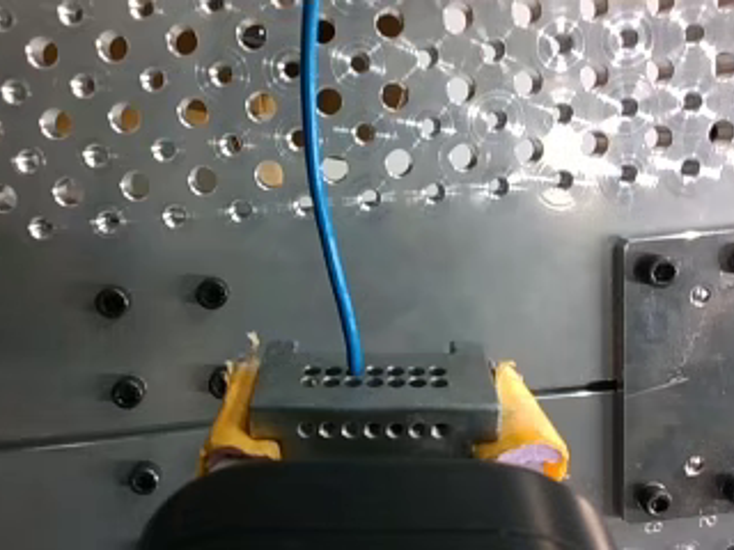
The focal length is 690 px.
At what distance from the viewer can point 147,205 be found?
21.1 cm

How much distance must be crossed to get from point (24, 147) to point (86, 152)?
0.018 metres

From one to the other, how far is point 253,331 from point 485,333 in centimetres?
7.5

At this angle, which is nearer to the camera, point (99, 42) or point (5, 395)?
point (99, 42)

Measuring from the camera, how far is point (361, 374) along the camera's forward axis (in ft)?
0.384

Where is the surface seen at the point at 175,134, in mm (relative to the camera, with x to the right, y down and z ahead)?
(-57, -42, 207)

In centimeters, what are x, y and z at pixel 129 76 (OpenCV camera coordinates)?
(-6.9, -5.8, 20.3)

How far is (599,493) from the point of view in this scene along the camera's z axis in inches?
9.48

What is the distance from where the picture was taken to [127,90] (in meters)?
0.203

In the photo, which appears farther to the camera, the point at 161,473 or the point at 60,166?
the point at 161,473

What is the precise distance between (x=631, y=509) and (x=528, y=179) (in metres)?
0.121

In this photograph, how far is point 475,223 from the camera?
0.715ft

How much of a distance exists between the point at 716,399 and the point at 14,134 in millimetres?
236

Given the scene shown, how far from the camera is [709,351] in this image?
22.6 centimetres

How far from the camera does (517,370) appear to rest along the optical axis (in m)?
0.229

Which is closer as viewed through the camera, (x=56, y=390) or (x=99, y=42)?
(x=99, y=42)

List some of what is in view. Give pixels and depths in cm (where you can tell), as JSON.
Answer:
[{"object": "blue cable", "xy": [322, 207]}, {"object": "grey connector", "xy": [375, 388], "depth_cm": 11.3}]

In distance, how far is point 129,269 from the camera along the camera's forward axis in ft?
0.703
